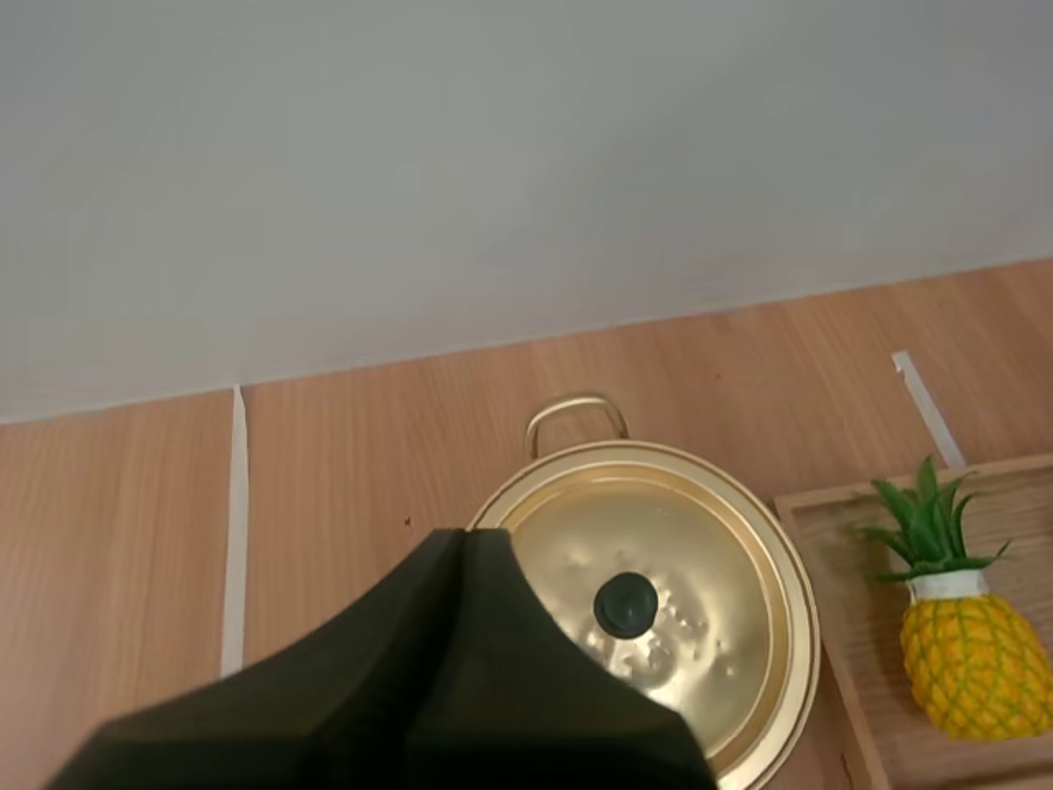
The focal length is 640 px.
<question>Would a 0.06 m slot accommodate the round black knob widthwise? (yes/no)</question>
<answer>Yes.</answer>
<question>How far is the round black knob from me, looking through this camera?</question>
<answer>About 0.286 m.</answer>
